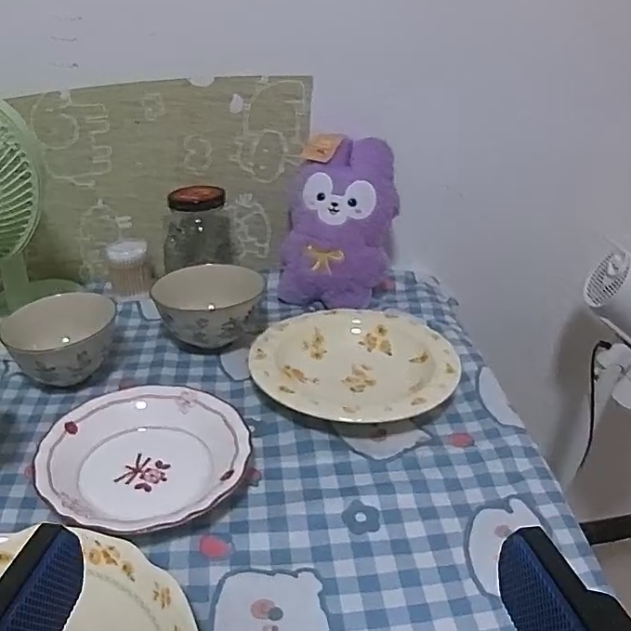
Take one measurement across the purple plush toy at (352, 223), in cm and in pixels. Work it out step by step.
Physical size ≈ 12.2 cm
Opposite edges: (290, 214), (389, 229)
Apparent size = √((389 − 290)² + (229 − 214)²) = 100 px
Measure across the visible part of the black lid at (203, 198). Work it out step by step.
Physical size ≈ 7.0 cm
Opposite edges: (167, 198), (225, 198)
Apparent size = 225 − 167 = 58 px
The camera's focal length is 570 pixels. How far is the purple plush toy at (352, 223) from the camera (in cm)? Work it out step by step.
Depth = focal length × physical size / apparent size = 570 × 12.2 / 100 = 69.5 cm
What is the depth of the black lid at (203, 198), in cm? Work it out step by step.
Depth = focal length × physical size / apparent size = 570 × 7.0 / 58 = 68.8 cm
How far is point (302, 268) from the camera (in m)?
0.689
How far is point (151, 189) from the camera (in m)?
0.724
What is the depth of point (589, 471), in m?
1.102
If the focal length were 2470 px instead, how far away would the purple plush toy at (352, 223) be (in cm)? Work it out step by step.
Depth = focal length × physical size / apparent size = 2470 × 12.2 / 100 = 301.3 cm
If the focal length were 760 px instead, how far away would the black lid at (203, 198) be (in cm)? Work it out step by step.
Depth = focal length × physical size / apparent size = 760 × 7.0 / 58 = 91.7 cm
